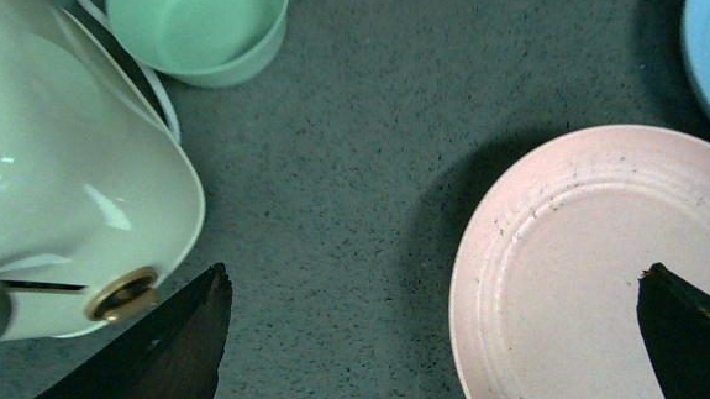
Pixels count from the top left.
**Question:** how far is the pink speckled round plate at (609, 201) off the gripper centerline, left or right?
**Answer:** Measured sideways from the fingers, the position of the pink speckled round plate is 13.5 centimetres right.

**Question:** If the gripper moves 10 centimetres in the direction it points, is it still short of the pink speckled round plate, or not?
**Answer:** yes

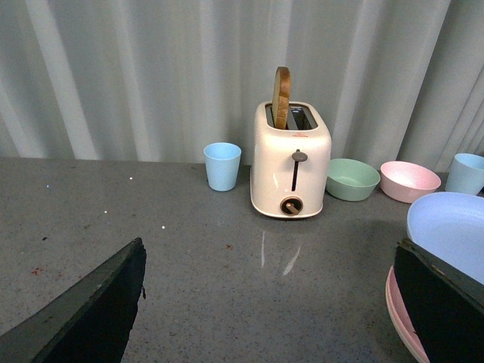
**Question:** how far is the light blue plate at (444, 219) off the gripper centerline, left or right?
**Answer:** Measured sideways from the fingers, the position of the light blue plate is 26.0 centimetres right.

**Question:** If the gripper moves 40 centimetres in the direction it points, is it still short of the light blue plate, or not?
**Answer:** no

